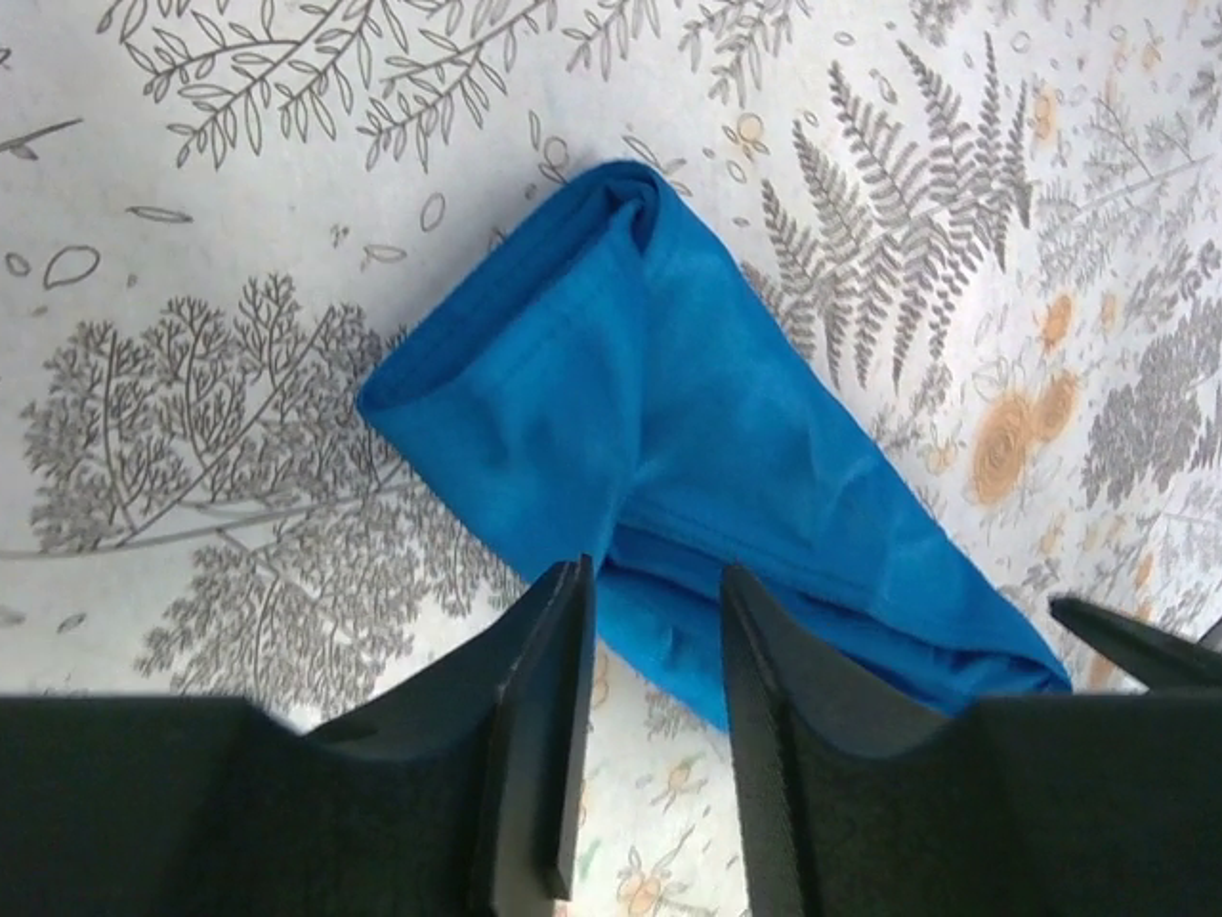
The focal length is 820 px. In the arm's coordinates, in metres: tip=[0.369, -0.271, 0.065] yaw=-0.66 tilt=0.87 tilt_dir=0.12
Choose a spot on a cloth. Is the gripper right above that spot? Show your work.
Cloth: pixel (600, 402)
Spot straight below the gripper: (565, 527)
Offset right in the picture ≈ 0.008 m
Offset up in the picture ≈ 0.026 m
Picture right, in the arm's axes = (cos(yaw), sin(yaw)) = (cos(-0.66), sin(-0.66)) = (0.790, -0.613)
Picture up, in the arm's axes = (-sin(yaw), cos(yaw)) = (0.613, 0.790)
Move = offset right * picture right + offset up * picture up = 0.008 * (0.790, -0.613) + 0.026 * (0.613, 0.790) = (0.022, 0.016) m
New position = tip + move = (0.369, -0.271) + (0.022, 0.016) = (0.391, -0.255) m
Distance to move = sqrt(0.022^2 + 0.016^2) = 0.027 m
Lined up (within 0.02 m)? 0.027 >= 0.02, so no
